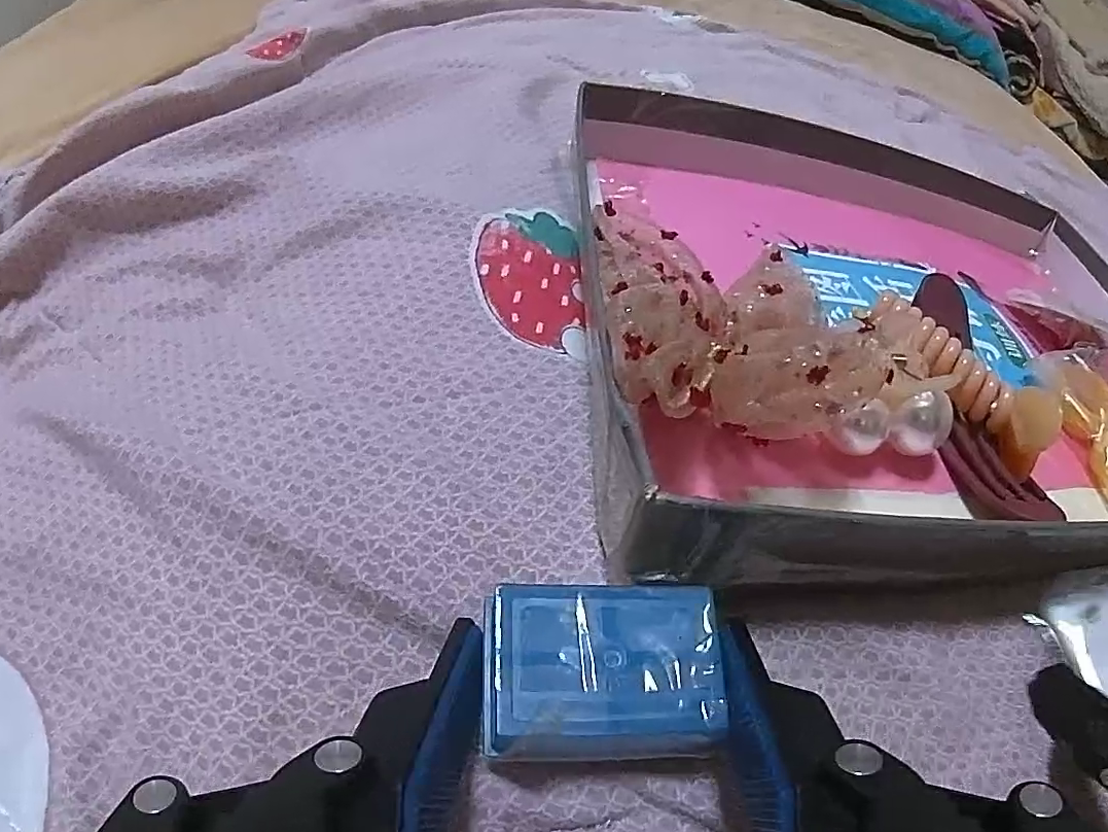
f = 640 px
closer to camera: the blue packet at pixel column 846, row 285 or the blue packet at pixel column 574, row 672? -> Looks like the blue packet at pixel column 574, row 672.
